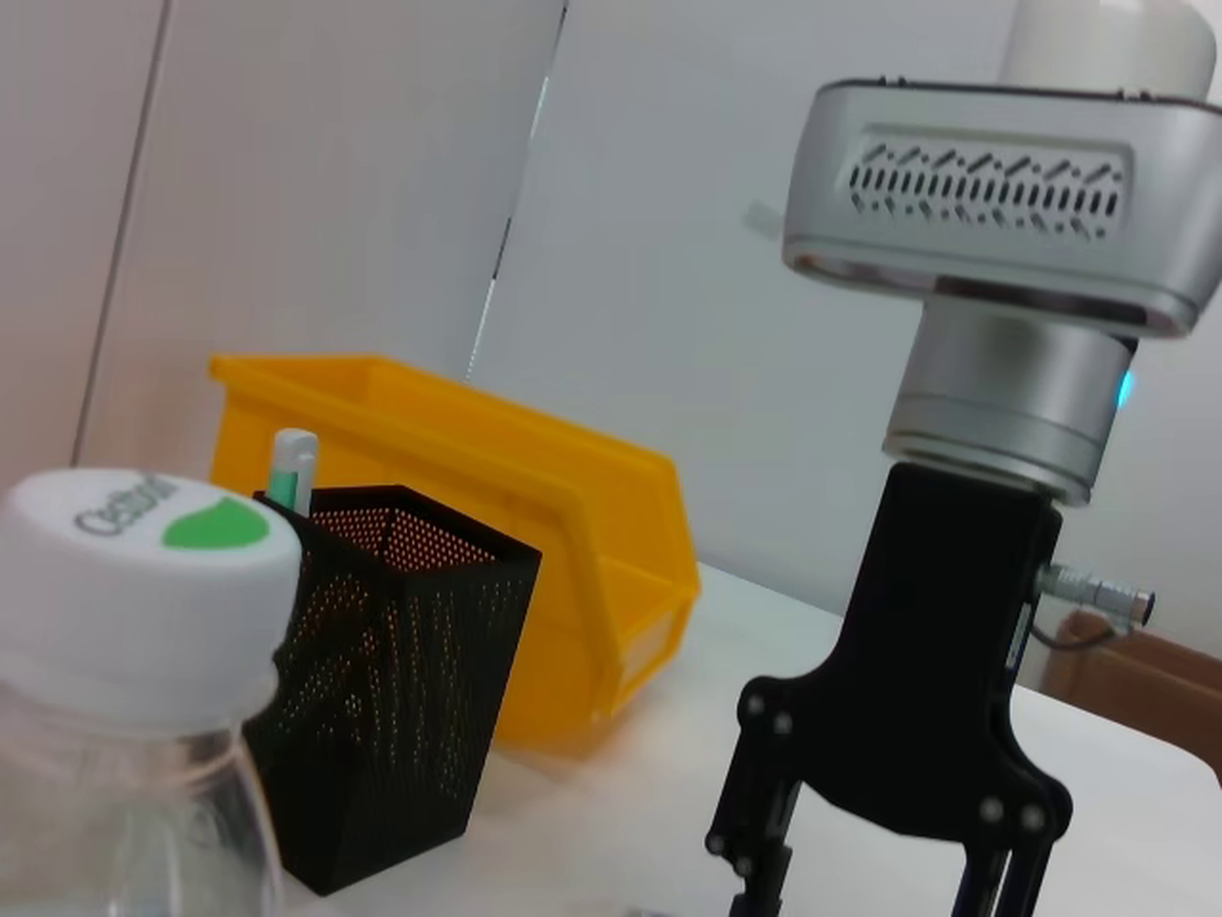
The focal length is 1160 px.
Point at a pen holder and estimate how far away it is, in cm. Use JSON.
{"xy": [392, 669], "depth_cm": 35.6}
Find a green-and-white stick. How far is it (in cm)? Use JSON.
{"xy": [293, 469], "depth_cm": 38.6}
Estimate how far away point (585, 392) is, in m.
0.95
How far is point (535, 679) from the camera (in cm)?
48.8
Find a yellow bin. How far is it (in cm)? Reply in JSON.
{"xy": [537, 497], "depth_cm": 47.1}
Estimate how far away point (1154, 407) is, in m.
2.55
